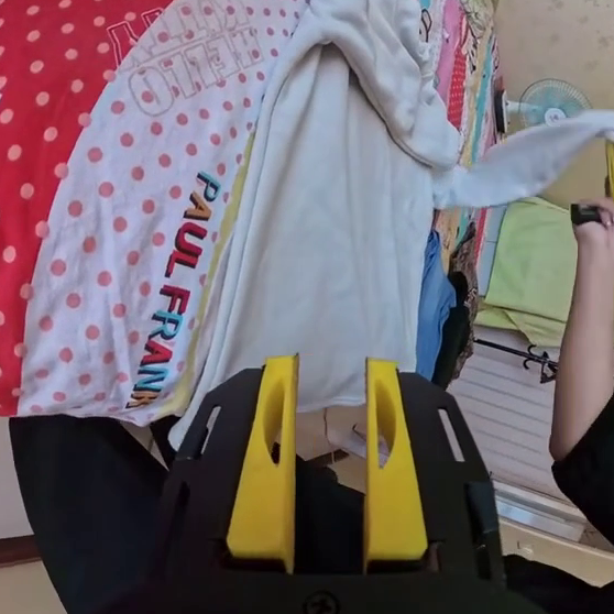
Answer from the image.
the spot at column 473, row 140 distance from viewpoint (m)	0.755
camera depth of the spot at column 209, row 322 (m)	0.205
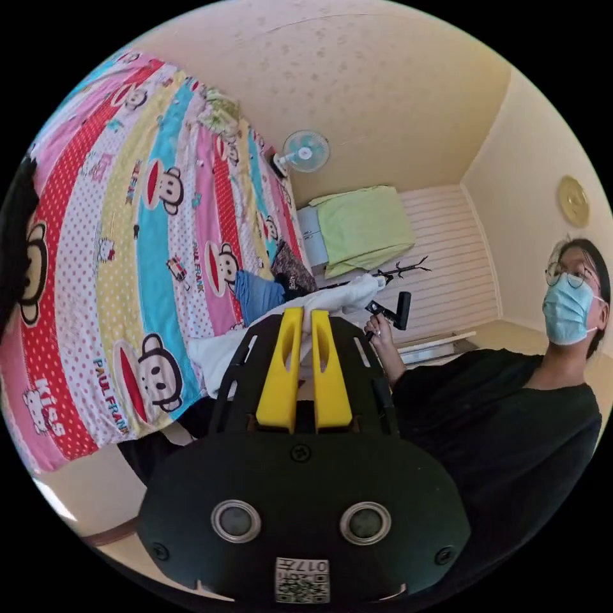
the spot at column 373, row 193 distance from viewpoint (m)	1.674
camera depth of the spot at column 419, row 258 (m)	1.893
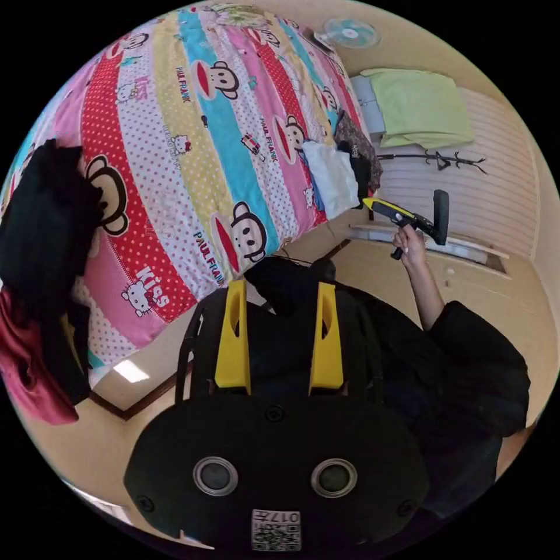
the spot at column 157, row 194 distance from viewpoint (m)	0.251
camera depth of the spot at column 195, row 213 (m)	0.318
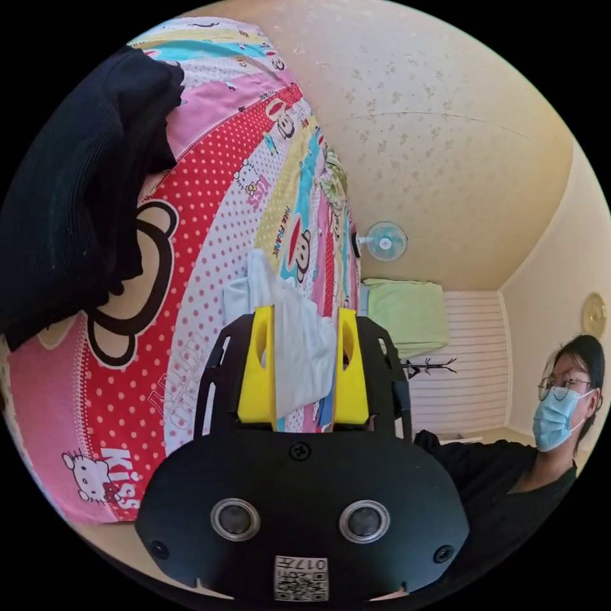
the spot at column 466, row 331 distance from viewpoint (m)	1.856
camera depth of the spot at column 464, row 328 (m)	1.875
